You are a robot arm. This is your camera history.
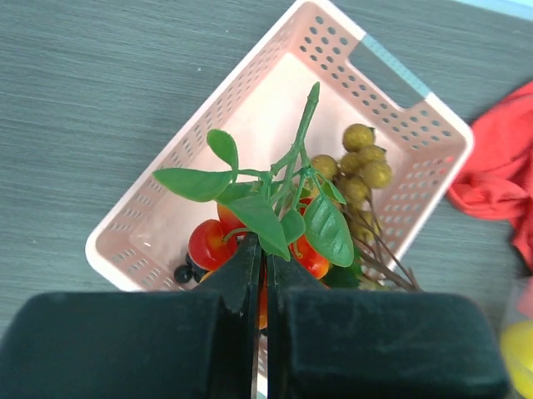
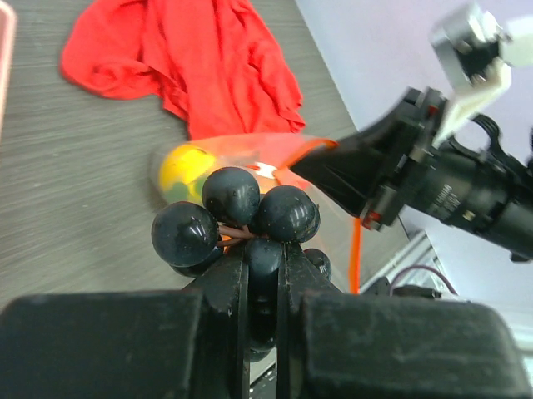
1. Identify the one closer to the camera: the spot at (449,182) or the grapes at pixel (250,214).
The grapes at pixel (250,214).
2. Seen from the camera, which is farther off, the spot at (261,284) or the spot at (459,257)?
The spot at (459,257).
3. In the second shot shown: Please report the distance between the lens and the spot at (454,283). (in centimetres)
77.7 cm.
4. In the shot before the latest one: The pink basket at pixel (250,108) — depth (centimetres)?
34.9 cm.
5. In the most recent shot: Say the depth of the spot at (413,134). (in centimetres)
21.4 cm.
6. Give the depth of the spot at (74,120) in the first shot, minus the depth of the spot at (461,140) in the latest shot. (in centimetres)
-32.3 cm.
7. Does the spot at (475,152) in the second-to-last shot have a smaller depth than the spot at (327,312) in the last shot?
No.
